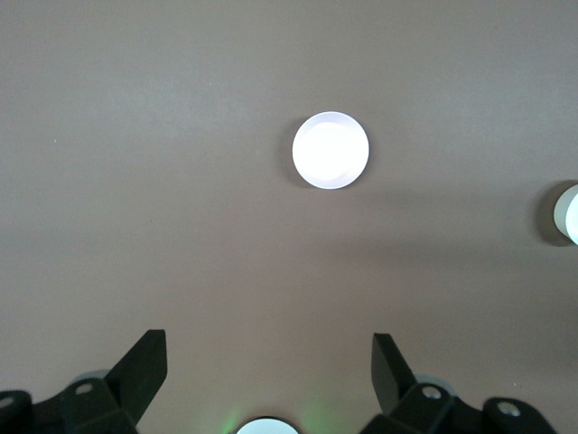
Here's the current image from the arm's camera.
What's the spatial distance between the pink bowl near (330, 149) and the point at (323, 229)? No need to be exact.
14 cm

Which is more close to camera, the point at (145, 396) or the point at (92, 304)?
the point at (145, 396)

What's the straight distance from the point at (529, 195) over to the point at (53, 56)? No need to be exact.
83 cm

what depth is the pink bowl near (330, 149) at
No need to be exact.
59 cm

How far away from the viewer does the point at (323, 229) sit? No need to be exact.
62 cm

I'd like to know the distance between the point at (145, 396) and the point at (442, 326). No need to be exact.
63 cm

